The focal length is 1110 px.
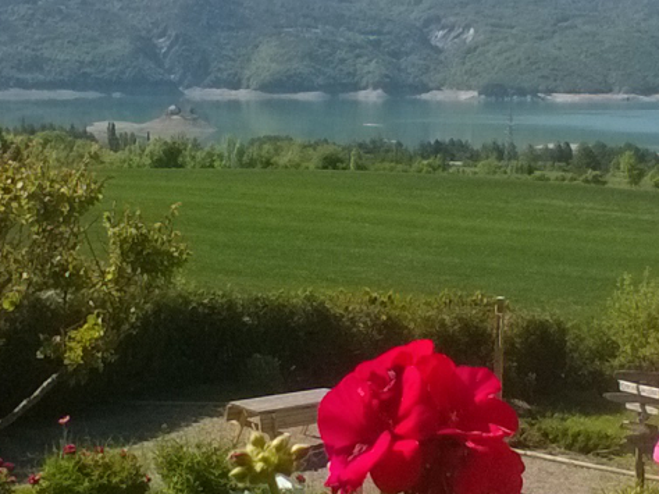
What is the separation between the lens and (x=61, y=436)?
1118 centimetres

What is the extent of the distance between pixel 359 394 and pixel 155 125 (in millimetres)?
70478

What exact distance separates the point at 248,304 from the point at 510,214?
24.2 metres

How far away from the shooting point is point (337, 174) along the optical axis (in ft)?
148

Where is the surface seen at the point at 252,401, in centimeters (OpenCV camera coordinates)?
(-72, 144, 1046)

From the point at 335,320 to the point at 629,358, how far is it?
395cm

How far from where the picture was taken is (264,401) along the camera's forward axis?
10538mm

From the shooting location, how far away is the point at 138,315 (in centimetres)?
684

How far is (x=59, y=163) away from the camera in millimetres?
6412

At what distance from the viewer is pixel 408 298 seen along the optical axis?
14.2 meters

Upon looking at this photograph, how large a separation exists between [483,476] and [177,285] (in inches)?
532

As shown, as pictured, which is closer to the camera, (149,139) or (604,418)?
(604,418)

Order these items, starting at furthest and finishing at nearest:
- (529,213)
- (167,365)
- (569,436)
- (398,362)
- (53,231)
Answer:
(529,213) > (167,365) > (569,436) > (53,231) > (398,362)

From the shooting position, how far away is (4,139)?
23.7 feet

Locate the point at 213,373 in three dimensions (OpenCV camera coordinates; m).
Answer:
(-1.46, 1.59, 14.06)

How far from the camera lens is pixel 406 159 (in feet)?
172

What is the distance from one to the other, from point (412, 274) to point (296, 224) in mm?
7320

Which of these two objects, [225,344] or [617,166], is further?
[617,166]

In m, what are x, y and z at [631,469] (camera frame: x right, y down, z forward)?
(2.83, 2.08, 10.41)

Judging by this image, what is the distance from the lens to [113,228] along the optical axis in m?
6.57

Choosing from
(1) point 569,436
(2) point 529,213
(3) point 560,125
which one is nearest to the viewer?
(1) point 569,436

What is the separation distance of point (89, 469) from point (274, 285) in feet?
52.9

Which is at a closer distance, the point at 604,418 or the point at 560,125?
the point at 604,418
